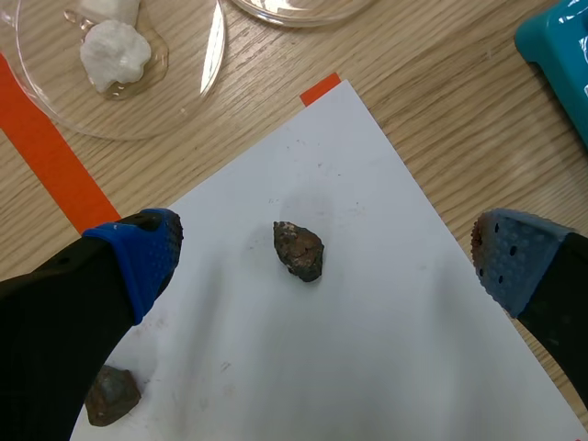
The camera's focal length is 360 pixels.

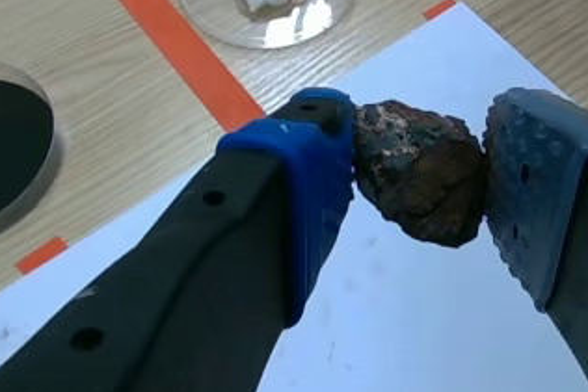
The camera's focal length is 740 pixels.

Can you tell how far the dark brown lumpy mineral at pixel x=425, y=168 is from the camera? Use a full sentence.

Measured from the camera, the dark brown lumpy mineral at pixel x=425, y=168 is 13.6 cm away.

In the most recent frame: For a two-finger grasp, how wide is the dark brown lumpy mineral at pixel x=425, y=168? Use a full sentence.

The dark brown lumpy mineral at pixel x=425, y=168 measures 2.5 cm across.

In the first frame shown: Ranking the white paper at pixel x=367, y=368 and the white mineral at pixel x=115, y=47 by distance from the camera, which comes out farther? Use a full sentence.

Between the white paper at pixel x=367, y=368 and the white mineral at pixel x=115, y=47, the one lying at greater depth is the white paper.

